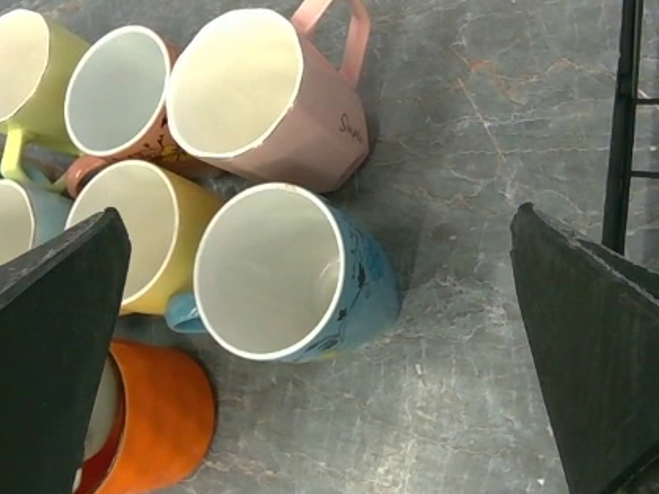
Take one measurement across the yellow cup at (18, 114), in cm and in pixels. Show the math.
Physical span ≈ 11.1 cm
Edges: (13, 178), (28, 11)
Apparent span = √((28 − 13)² + (178 − 11)²) = 168 px
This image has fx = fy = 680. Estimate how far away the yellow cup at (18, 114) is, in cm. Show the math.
Distance from the camera = focal length × physical span / apparent span = 680 × 11.1 / 168 = 44.9 cm
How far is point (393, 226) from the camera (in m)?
0.402
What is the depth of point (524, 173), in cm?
37.5
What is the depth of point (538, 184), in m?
0.369
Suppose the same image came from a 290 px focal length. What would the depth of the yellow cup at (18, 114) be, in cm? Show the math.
Distance from the camera = focal length × physical span / apparent span = 290 × 11.1 / 168 = 19.2 cm
